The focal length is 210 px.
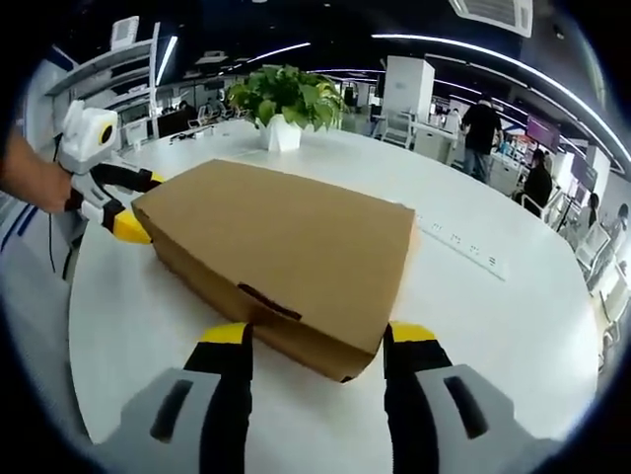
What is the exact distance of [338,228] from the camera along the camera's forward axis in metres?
0.150

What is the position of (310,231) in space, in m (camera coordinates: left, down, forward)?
(0.004, -0.001, 0.145)

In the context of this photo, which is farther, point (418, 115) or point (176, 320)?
point (418, 115)

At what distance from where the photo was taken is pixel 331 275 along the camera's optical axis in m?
0.115

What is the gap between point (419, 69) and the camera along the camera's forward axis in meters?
3.452

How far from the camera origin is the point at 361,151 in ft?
2.345

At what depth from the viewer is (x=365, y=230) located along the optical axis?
14.9 cm

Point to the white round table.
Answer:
(493, 326)

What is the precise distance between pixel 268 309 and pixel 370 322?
52 millimetres

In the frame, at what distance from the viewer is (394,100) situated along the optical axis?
4.276 metres

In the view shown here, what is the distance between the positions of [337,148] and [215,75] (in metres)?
7.020

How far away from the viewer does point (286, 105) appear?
50.6 cm

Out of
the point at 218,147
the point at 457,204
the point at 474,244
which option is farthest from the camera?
the point at 218,147

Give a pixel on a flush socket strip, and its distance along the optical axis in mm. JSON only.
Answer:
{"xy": [463, 242], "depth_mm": 304}

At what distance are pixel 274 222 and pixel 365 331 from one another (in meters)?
0.100

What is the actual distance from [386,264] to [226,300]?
0.114 m

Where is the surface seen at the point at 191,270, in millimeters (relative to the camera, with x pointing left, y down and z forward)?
(100, 30, 145)

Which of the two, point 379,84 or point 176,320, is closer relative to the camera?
point 176,320

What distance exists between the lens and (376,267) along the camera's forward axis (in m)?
0.121
